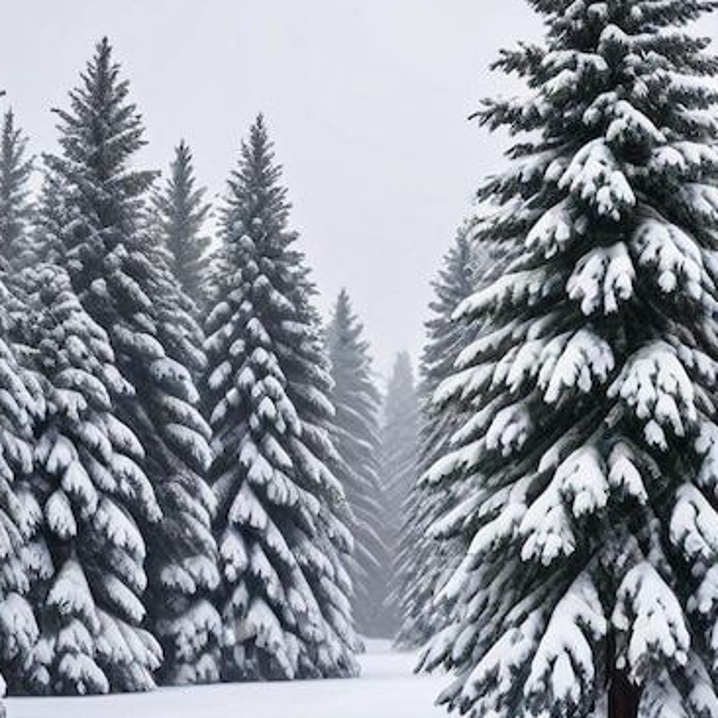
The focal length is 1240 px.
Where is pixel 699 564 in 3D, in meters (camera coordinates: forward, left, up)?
(17.24, -4.73, -2.85)

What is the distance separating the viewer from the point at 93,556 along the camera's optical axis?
32.1 metres

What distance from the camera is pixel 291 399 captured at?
137 feet

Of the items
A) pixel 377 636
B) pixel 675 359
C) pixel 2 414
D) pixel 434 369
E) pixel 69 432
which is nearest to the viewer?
pixel 675 359

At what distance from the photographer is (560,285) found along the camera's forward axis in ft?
63.6

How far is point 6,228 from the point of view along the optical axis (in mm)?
46849

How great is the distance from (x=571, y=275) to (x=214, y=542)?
19985 mm

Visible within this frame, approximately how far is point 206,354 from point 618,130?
2466cm

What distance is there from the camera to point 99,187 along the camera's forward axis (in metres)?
35.0

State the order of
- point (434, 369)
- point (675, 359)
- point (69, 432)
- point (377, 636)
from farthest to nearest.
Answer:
point (377, 636) > point (434, 369) > point (69, 432) > point (675, 359)

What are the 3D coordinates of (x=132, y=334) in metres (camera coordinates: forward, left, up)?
(34.66, 6.29, 0.69)

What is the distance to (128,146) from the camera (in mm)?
35149

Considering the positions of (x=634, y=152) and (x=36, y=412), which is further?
(x=36, y=412)

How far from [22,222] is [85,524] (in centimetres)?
1914

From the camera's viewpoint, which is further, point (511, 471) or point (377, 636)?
point (377, 636)

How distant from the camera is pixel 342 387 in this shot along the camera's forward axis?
66.5m

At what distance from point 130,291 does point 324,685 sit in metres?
12.5

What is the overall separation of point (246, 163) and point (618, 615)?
27.8m

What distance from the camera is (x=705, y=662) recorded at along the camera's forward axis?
1771 cm

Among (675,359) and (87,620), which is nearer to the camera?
(675,359)

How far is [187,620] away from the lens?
35.8 meters

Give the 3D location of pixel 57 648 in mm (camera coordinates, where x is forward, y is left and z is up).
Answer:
(30498, 7232, -6941)

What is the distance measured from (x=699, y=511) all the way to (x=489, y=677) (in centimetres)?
373
